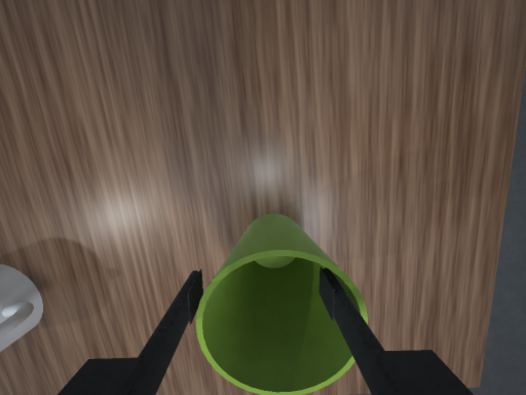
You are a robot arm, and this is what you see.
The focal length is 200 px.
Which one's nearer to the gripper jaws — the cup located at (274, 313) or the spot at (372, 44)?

Pretty sure it's the cup located at (274, 313).

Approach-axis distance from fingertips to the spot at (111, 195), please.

Close to 84 mm.

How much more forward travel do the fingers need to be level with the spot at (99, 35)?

Something like 79 mm.

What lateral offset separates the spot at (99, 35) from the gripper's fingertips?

Maybe 132 mm left.

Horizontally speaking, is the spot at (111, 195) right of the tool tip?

no

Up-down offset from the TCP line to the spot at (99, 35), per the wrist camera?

171 mm up in the wrist view.

